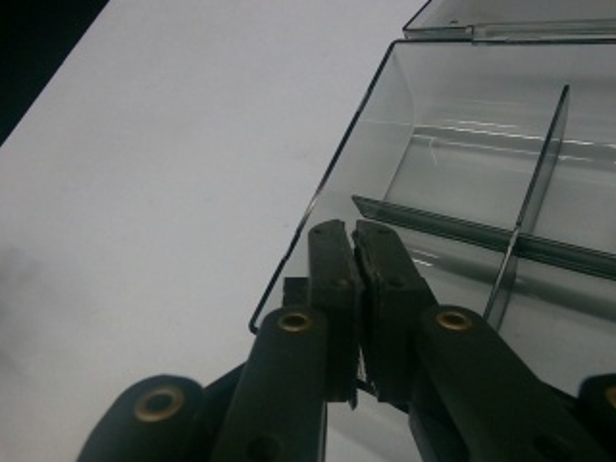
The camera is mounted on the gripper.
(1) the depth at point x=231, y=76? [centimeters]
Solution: ~28.1 cm.
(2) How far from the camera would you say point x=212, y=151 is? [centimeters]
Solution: ~25.5 cm.
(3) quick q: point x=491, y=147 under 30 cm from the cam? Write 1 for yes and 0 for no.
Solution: 1
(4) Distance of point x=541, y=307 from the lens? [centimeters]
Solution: ~13.7 cm.
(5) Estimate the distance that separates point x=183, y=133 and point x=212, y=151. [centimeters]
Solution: ~3.5 cm.
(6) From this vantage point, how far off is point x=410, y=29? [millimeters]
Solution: ~163 mm.
